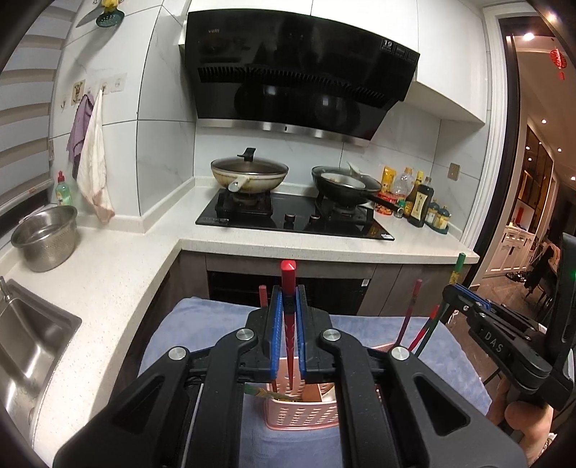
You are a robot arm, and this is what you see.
Give the depth of point (x=212, y=159) relative to the camera. A rough figure will do. Tell me briefly.
Point (x=212, y=159) is at a depth of 1094mm.
Which one is more in the foreground, point (x=456, y=181) or point (x=188, y=306)? Tell me briefly.
Depth-wise, of point (x=456, y=181) and point (x=188, y=306), the nearer is point (x=188, y=306).
What's the additional depth of point (x=335, y=74) compared with point (x=147, y=147)? A rough figure will do. Tell me briefly.
Point (x=335, y=74) sits deeper in the scene than point (x=147, y=147), by 105mm.
